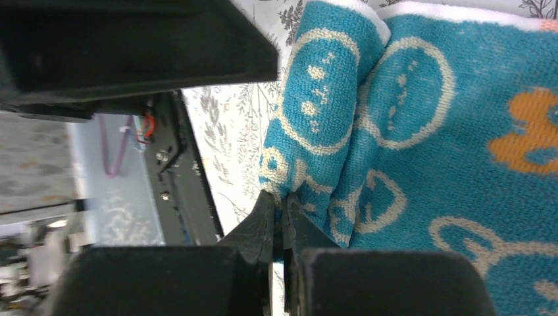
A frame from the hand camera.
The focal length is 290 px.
So how far away from us is the point at (99, 90) in this picture? Measure in cm.
Answer:
8.5 cm
Measure the straight-line distance from the teal towel seen at (428, 126) to the point at (171, 138). Measure in cm.
Answer:
26.0 cm
Report the point-to-point distance between the point at (420, 185) and the point at (481, 74). Measure in cm.
Answer:
5.7 cm
How much more remote from the camera is the point at (171, 138) than the teal towel seen at (428, 126)? Measure in cm.
Answer:
17.5 cm
